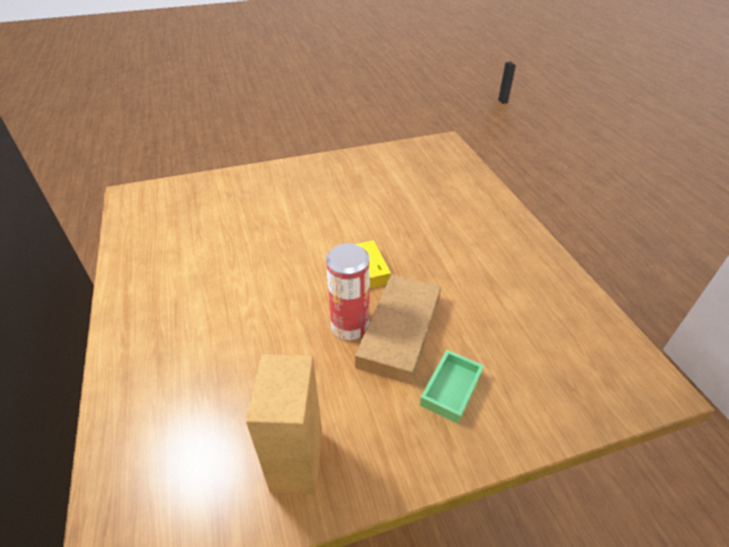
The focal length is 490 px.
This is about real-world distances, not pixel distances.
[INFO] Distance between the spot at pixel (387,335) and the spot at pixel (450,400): 11.2 centimetres
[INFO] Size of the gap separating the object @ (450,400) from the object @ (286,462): 12.1 centimetres
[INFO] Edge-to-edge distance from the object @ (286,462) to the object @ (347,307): 13.5 centimetres
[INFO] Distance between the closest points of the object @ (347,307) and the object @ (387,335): 0.4 centimetres
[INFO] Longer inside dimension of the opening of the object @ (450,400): 7.1 centimetres
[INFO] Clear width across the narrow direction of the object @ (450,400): 4.2 centimetres
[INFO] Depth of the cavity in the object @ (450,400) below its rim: 1.5 centimetres
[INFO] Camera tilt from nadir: 46°
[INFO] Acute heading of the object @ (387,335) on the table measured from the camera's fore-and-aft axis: 19°
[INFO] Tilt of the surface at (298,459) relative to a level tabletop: 90°
